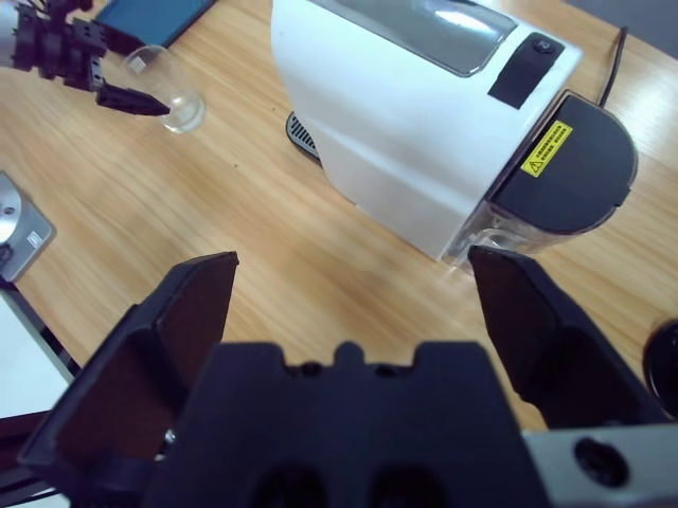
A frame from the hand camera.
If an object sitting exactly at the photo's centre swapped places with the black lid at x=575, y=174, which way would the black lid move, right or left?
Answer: Left
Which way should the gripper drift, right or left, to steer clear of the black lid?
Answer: Left
